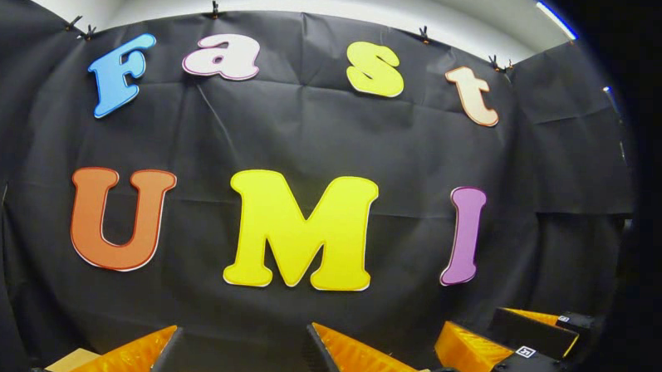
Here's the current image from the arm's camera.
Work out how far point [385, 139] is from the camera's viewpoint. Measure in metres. Along the camera's viewing axis, point [385, 139] is 0.660 metres out.
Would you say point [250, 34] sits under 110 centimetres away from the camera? Yes
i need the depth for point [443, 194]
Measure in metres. The distance between the lens and point [443, 194] is 0.663 metres.
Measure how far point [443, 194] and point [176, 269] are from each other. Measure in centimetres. The direct distance between point [443, 194] and point [176, 269] works out to 68.8 centimetres.
